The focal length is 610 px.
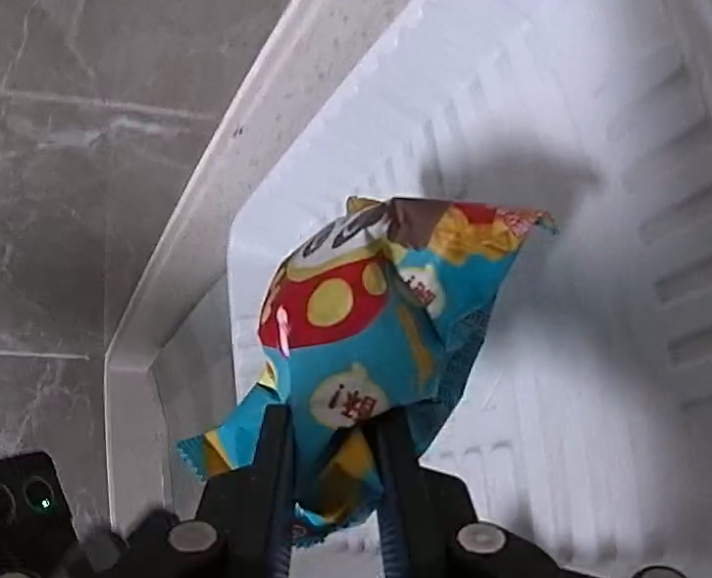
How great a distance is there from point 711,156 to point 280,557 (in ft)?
0.41

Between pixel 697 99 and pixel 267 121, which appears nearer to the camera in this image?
pixel 697 99

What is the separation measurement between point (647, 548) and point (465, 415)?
8.1 cm

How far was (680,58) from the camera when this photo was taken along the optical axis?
0.413 feet

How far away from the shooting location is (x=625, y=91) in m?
0.14

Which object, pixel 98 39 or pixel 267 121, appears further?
pixel 267 121

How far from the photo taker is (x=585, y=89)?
0.511 ft

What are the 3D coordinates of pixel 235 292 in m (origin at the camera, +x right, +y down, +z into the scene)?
(-0.066, 0.002, 0.325)

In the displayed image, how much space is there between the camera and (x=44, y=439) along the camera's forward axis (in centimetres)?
58.6

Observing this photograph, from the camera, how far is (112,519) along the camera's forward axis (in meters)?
0.59

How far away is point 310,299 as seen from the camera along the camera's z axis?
0.12 meters

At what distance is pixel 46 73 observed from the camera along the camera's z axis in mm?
215

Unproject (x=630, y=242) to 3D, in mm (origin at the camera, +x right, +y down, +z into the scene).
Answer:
(72, -12, 144)

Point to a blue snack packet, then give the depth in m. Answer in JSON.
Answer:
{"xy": [380, 317], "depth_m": 0.121}

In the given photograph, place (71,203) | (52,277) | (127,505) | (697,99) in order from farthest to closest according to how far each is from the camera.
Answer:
(127,505) > (52,277) > (71,203) > (697,99)

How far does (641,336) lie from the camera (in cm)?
13.9

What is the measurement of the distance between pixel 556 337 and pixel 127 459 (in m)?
0.57

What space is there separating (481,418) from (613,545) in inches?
2.52
